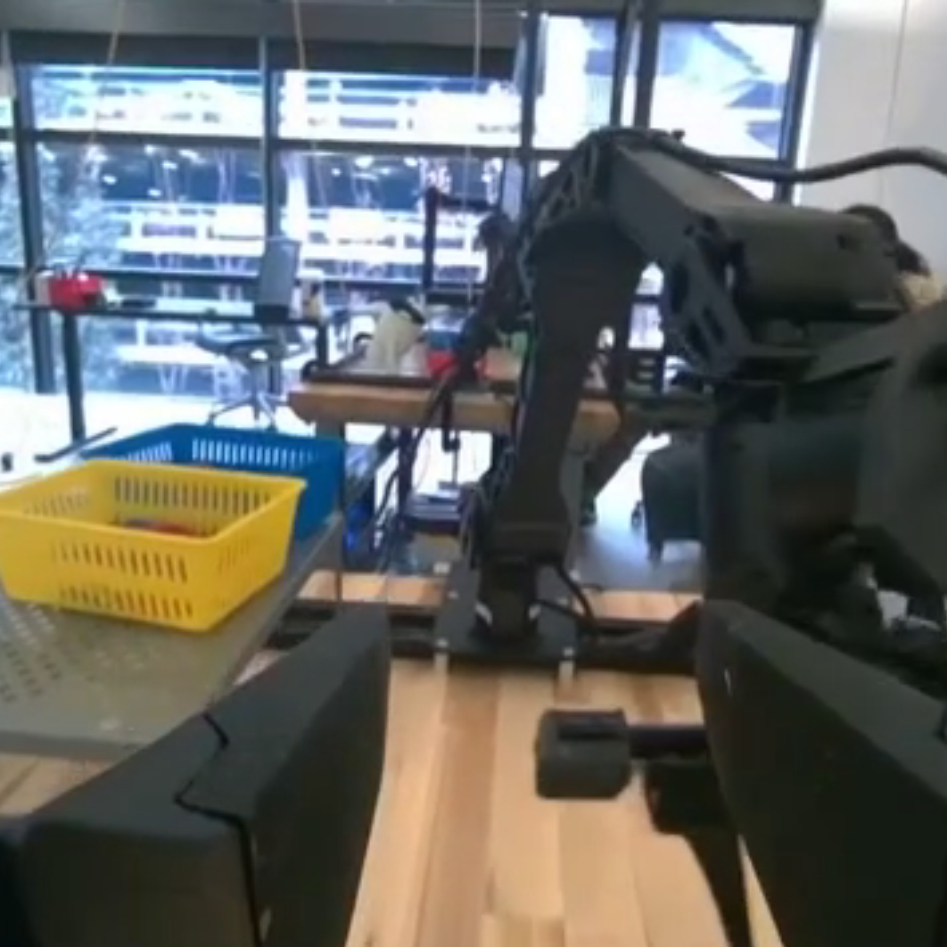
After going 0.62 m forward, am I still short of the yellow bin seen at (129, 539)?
Nope
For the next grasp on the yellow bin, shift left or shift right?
Left
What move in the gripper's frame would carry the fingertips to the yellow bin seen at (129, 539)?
Left 0.187 m; down 0.118 m; forward 0.307 m
